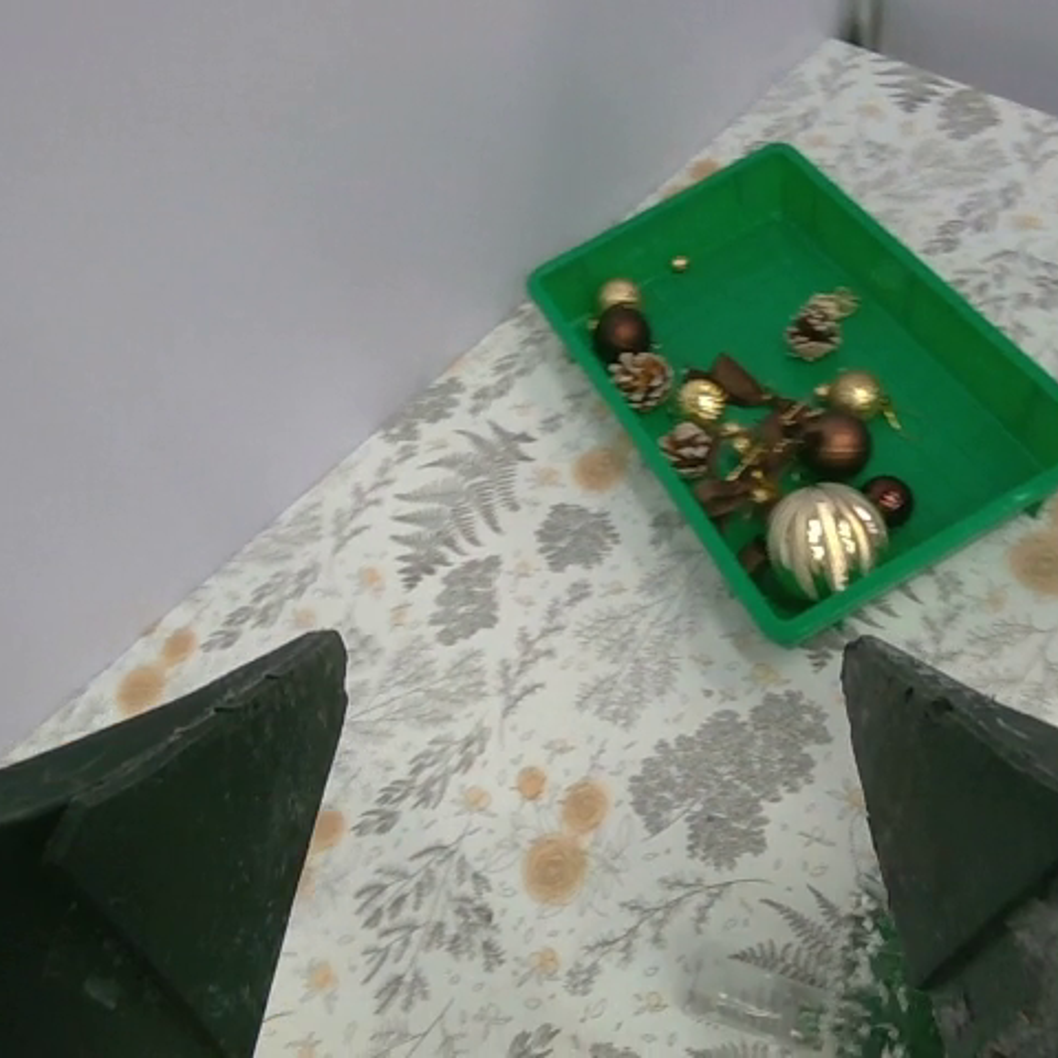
Question: camera to the green bin located at (1039, 419) distance pls
(in mm) Use a full sentence.
Answer: Seen from the camera, the green bin located at (1039, 419) lies at a depth of 558 millimetres.

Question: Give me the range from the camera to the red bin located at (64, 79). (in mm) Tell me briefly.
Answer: I can't spot any red bin.

Question: Any striped gold ball in view?
Answer: yes

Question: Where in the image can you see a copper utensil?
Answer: I can't spot any copper utensil.

